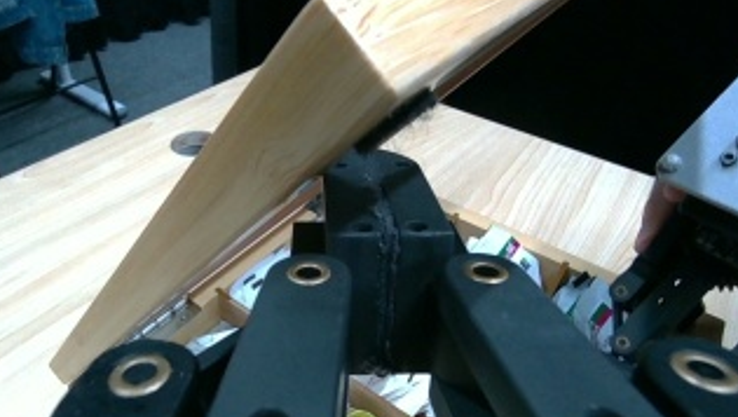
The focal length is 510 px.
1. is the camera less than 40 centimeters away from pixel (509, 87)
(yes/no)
no
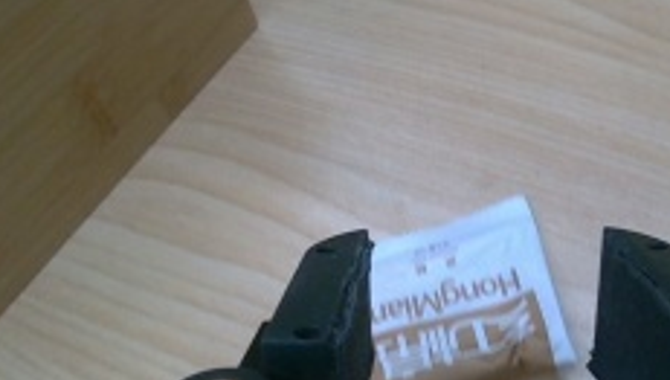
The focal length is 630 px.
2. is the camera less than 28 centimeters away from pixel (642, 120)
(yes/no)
yes
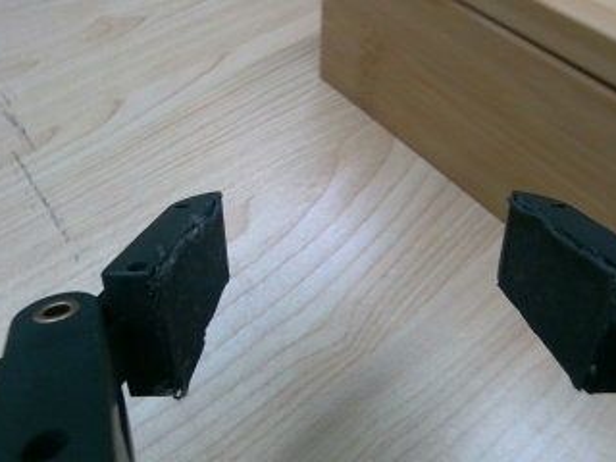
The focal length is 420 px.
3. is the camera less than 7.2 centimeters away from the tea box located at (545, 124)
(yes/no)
no
